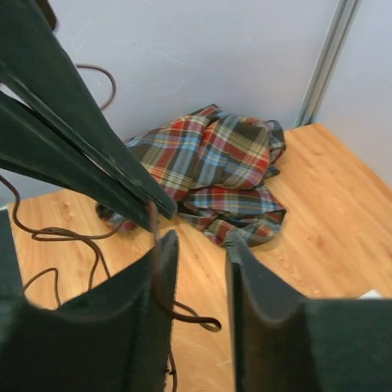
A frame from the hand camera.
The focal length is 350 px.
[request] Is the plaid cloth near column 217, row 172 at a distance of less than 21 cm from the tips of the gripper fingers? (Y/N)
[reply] N
